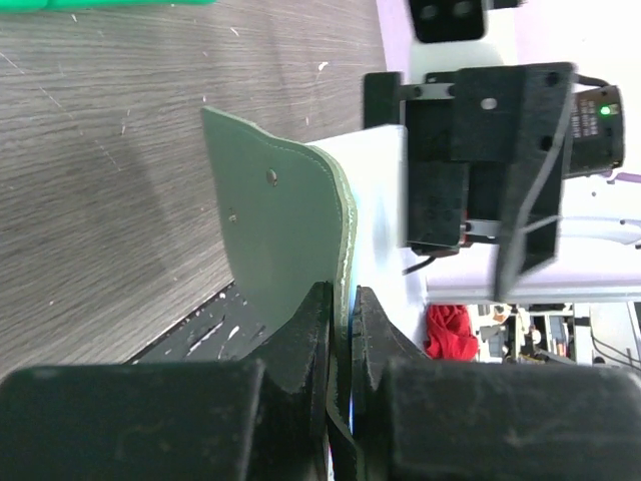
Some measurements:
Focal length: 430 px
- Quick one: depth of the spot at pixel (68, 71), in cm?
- approx. 21.8 cm
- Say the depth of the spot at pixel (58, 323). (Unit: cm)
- approx. 20.5 cm
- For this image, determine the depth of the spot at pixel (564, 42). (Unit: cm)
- approx. 64.4 cm
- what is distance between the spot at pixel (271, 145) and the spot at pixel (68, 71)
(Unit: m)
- approx. 0.127 m
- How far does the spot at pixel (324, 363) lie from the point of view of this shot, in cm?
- approx. 8.2 cm
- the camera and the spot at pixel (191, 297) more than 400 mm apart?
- no
